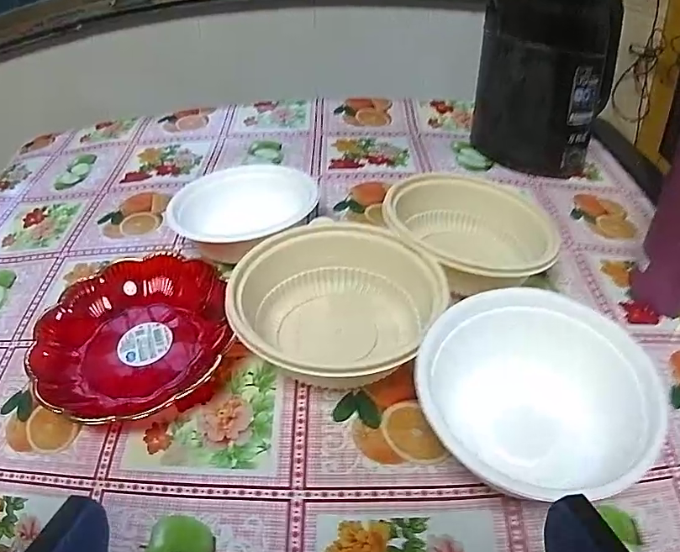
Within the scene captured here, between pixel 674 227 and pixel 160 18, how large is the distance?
4.145ft

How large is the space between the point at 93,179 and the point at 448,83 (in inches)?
41.07

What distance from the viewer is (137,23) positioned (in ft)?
3.83

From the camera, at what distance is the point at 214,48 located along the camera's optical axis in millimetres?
1233

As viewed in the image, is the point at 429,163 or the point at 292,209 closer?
the point at 292,209

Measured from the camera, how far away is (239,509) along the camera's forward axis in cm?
26.1

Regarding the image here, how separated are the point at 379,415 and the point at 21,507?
0.24 m

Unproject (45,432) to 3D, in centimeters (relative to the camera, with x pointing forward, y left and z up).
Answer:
(29.9, 20.0, -10.0)

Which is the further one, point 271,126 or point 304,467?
point 271,126

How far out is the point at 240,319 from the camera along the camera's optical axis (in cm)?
31.2

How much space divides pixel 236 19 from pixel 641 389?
125.6cm

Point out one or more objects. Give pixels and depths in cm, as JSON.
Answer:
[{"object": "black container", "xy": [545, 69], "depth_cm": 49.2}, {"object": "fruit-and-flower cloth", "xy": [266, 472], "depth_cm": 28.1}]

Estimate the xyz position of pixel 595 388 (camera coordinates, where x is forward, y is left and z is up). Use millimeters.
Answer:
(292, -161, -66)

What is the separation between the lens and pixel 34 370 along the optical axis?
0.31 metres

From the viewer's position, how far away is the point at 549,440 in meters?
0.29

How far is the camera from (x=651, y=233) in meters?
0.38

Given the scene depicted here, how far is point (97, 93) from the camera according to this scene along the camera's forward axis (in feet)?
4.11

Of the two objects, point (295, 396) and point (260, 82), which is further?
point (260, 82)
